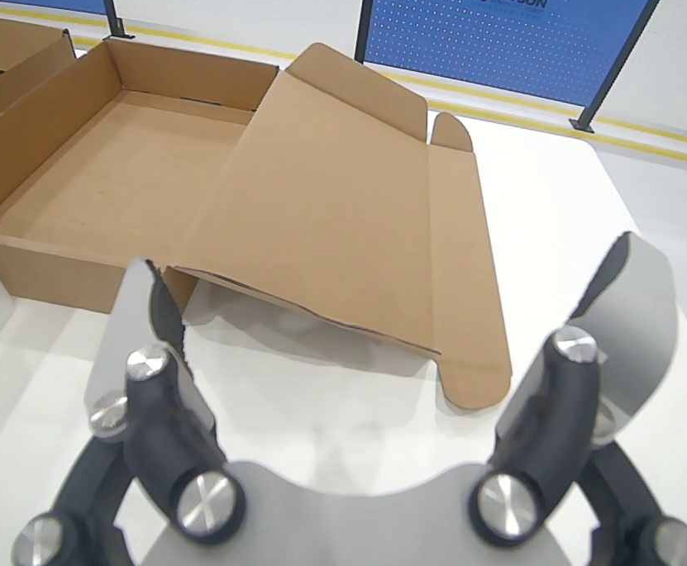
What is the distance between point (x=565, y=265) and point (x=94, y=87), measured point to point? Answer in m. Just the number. 0.567
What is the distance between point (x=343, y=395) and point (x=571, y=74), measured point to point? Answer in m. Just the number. 2.629
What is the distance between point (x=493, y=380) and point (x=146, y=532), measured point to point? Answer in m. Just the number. 0.245
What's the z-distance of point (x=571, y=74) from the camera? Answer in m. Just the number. 2.127
